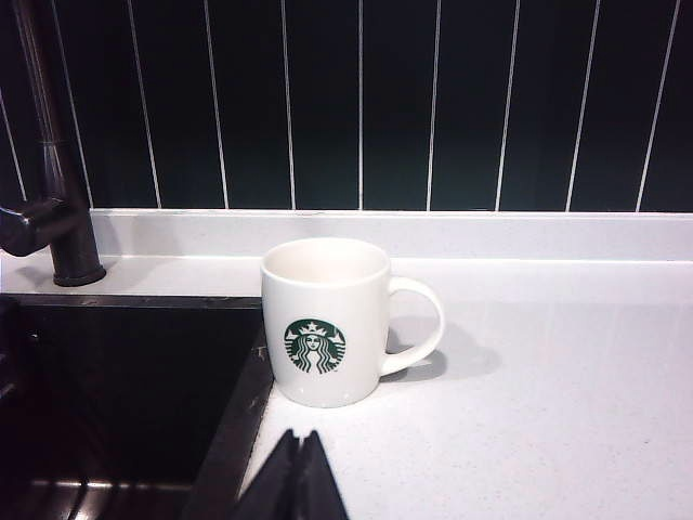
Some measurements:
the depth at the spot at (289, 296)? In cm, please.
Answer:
29.0 cm
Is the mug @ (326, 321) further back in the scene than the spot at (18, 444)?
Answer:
Nope
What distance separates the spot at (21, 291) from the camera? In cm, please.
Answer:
48.5 cm
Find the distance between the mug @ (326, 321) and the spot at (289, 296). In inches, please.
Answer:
1.0 in
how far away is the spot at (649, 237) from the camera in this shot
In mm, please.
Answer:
552 mm
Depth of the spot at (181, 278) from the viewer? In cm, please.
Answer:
52.1 cm
